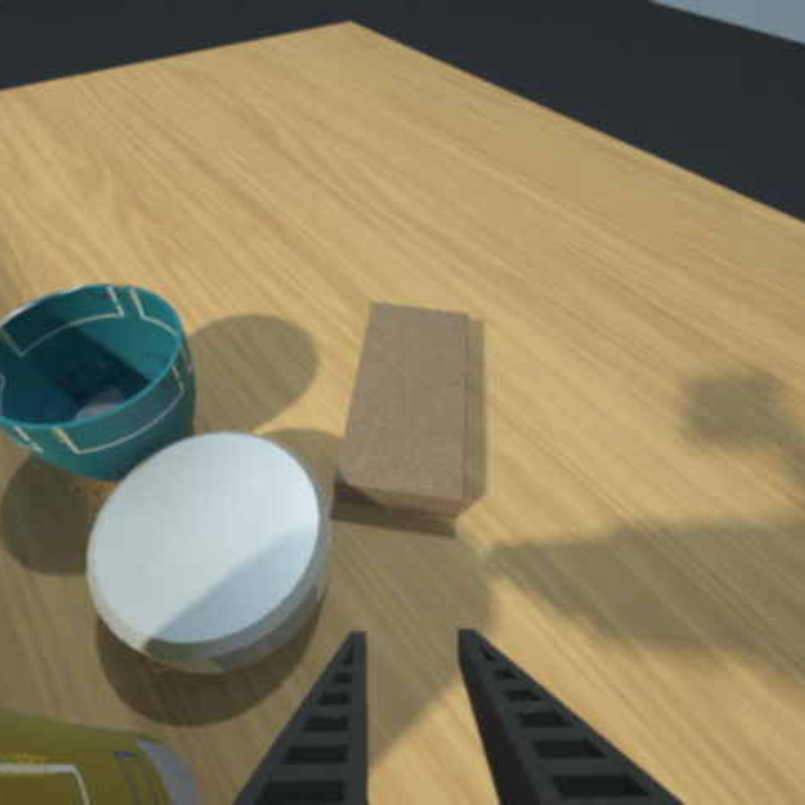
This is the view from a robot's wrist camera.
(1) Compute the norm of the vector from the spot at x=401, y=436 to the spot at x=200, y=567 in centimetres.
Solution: 9.8
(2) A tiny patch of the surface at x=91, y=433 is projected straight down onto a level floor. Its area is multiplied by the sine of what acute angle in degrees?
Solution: 1
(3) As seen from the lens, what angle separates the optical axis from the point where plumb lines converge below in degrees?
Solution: 38
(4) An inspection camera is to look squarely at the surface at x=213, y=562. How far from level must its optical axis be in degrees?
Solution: 90
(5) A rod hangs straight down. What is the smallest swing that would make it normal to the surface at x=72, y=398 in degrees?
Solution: 71
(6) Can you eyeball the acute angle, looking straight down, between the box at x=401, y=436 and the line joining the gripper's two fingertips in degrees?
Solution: 81
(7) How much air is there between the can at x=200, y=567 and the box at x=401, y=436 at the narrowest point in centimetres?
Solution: 0.7
